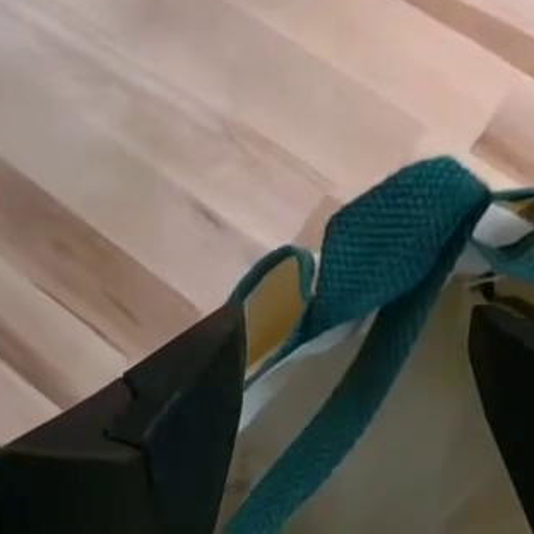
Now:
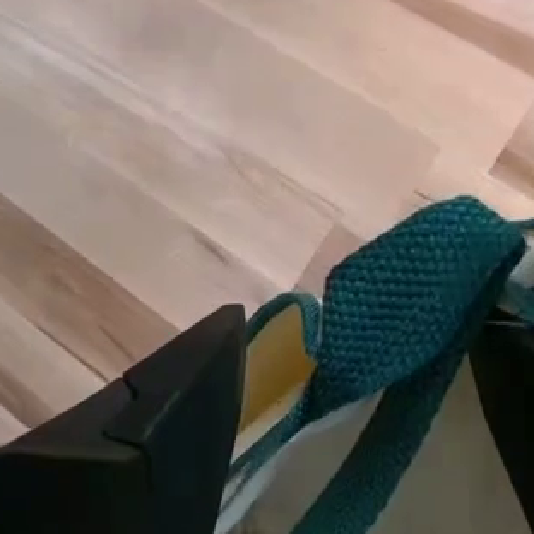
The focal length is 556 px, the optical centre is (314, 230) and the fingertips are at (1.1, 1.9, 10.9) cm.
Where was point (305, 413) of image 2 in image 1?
[302, 334]
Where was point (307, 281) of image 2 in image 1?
[301, 241]
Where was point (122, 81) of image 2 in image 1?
[125, 55]
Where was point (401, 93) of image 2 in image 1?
[391, 75]
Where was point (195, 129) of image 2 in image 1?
[195, 102]
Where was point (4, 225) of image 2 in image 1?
[7, 190]
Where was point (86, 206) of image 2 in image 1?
[89, 173]
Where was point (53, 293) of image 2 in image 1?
[57, 257]
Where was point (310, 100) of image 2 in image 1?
[305, 79]
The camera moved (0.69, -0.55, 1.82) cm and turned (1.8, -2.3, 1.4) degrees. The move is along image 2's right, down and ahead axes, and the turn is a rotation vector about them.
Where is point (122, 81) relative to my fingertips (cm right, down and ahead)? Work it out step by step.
Same point in image 1: (125, 55)
Lens distortion: small
With the camera's turn undone = (125, 55) rotated by (-1.8, 2.3, -1.4) degrees = (147, 80)
Parallax in x = 147 − 122 = 25 px
Pixels from centre = 147 − 314 = -167 px
Depth = (focal length × move right − pixels from centre × move ahead) / parallax = (556 × 0.69 − (-167) × 1.82) / 25 = (383.64 − (-303.94)) / 25 = 687.58 / 25 = 27.5 cm
Right of the camera = (x − centre x) × depth / focal length = (122 − 314) × 27.5 / 556 = -9.5 cm
Down from the camera = (y − centre y) × depth / focal length = (81 − 230) × 27.5 / 556 = -7.4 cm
Offset = (right, down, depth) − fingertips = (-9.5, -7.4, 27.5) − (1.1, 1.9, 10.9) = (-10.6, -9.3, 16.6) cm
Between the fingers? no
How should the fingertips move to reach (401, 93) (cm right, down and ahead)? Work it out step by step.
Same point in image 1: (391, 75)
Lens distortion: small
With the camera's turn undone = (391, 75) rotated by (-1.8, 2.3, -1.4) degrees = (410, 91)
Parallax in x = 410 − 401 = 9 px, too small to triangulate
Estimated depth ≈ 23.9 cm
Right of the camera = (x − centre x) × depth / focal length = (401 − 314) × 23.9 / 556 = 3.7 cm
Down from the camera = (y − centre y) × depth / focal length = (93 − 230) × 23.9 / 556 = -5.9 cm
Offset = (right, down, depth) − fingertips = (3.7, -5.9, 23.9) − (1.1, 1.9, 10.9) = (2.6, -7.8, 13.0) cm
Between the fingers? no
